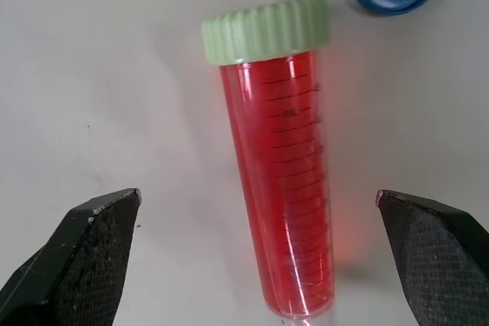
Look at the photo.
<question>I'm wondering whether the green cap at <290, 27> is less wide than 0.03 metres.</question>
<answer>yes</answer>
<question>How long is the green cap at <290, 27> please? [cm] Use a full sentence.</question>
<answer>The maximum extent of the green cap at <290, 27> is roughly 3.5 centimetres.</answer>
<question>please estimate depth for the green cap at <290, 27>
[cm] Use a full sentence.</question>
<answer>Along the camera's viewing axis, the green cap at <290, 27> is 8.6 centimetres out.</answer>
